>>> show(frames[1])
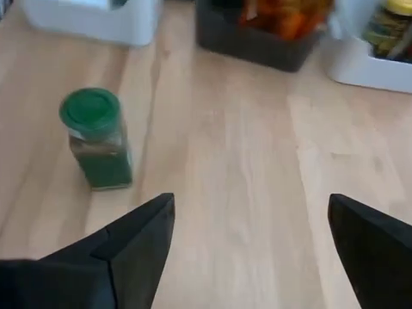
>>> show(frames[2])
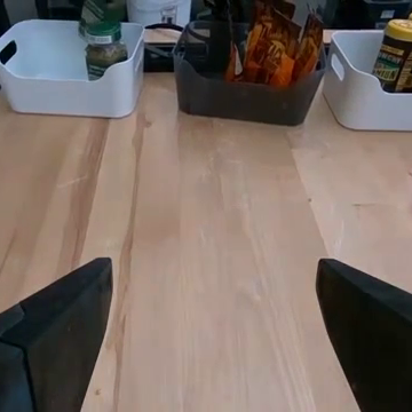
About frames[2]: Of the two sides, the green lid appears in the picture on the left.
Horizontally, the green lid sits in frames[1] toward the left.
